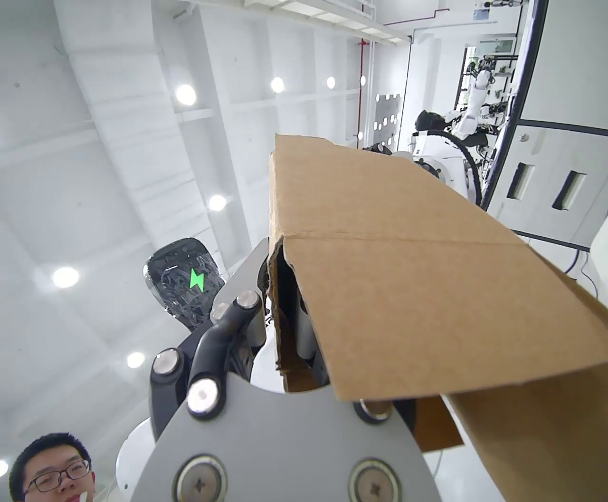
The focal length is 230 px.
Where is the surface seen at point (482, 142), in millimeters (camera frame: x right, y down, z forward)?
(1544, -850, 1717)

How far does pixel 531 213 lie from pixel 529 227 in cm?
5.4

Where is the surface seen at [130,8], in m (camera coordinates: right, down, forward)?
(-1.387, -2.071, 1.753)

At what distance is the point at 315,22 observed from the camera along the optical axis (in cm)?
335.5

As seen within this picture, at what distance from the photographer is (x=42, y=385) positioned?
210.9 centimetres

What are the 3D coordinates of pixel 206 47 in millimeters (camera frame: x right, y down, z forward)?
(-967, -2281, 2465)

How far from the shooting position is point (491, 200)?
2.484 ft

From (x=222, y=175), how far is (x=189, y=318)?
2988mm

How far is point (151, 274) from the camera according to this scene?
0.506m

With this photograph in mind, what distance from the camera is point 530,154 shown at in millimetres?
610

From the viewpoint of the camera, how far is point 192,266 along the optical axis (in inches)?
21.38

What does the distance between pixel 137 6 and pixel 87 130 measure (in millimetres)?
1198

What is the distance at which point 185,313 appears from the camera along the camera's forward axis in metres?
0.514

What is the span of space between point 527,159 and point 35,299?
3.394 m

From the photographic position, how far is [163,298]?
51.1cm

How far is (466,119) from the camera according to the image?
1565mm
